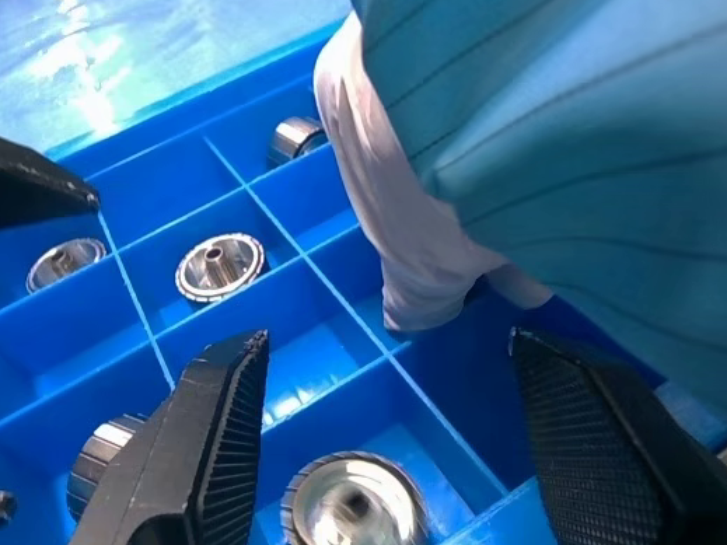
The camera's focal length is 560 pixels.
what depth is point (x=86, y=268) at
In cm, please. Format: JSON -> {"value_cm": 19}
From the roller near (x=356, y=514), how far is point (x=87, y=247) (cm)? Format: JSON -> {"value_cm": 15}
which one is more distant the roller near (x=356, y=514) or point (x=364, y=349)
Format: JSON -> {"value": "point (x=364, y=349)"}
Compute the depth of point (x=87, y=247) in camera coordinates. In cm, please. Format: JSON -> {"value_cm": 22}
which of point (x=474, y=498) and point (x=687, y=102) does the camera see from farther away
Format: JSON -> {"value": "point (x=474, y=498)"}
